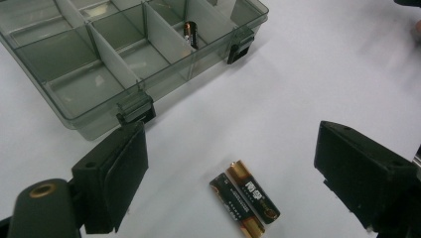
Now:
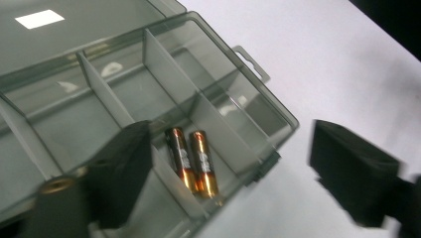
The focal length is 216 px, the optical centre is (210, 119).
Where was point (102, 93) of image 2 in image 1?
out of view
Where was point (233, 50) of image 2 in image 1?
out of view
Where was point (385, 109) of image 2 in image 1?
[361, 27]
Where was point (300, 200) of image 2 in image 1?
[277, 81]
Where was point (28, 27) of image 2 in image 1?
out of view
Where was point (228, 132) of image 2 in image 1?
[211, 13]
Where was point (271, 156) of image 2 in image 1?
[245, 28]
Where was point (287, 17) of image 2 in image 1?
out of view
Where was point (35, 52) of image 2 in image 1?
out of view
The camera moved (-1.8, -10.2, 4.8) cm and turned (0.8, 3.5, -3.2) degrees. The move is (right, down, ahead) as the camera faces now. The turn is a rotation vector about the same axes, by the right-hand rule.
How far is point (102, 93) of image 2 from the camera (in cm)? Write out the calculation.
Same point in image 1: out of view, so can't triangulate
Depth by eye ≈ 14.8 cm
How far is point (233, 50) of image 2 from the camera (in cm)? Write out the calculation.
Same point in image 1: out of view, so can't triangulate
Depth by eye ≈ 18.7 cm
